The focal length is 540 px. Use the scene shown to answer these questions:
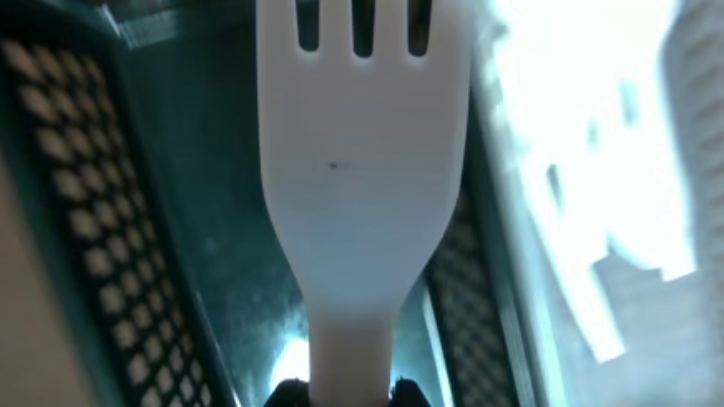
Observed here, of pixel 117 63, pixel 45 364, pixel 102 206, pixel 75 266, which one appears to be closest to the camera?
pixel 75 266

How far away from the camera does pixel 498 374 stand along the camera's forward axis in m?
0.178

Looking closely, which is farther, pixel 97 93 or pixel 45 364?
pixel 45 364

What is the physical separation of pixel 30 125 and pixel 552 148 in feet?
0.645

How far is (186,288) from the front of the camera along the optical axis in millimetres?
220

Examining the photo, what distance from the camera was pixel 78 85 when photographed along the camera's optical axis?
0.567ft

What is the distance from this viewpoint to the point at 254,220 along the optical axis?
0.224 meters

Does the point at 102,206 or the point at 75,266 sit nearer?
the point at 75,266

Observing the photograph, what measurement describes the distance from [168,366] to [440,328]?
0.117m

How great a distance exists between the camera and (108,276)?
15.8 cm

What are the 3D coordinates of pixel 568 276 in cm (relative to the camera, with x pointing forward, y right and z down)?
(25.1, 9.5, 3.4)

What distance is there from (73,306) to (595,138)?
0.701 ft

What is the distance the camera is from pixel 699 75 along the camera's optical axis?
244 millimetres

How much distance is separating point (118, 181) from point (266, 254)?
0.225 ft

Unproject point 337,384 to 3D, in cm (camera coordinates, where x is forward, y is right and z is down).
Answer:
(8.9, -0.4, 3.0)

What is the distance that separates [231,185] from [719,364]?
0.830 ft

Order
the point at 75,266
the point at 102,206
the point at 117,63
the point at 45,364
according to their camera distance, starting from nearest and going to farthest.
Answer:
1. the point at 75,266
2. the point at 102,206
3. the point at 117,63
4. the point at 45,364

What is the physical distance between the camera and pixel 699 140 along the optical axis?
0.249 metres

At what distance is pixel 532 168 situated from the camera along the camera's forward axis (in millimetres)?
239

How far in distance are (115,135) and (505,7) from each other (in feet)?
0.527

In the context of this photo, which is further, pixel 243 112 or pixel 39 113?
pixel 243 112

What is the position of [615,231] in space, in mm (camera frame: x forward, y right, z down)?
(251, 116, 13)

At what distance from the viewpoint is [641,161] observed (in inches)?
9.66
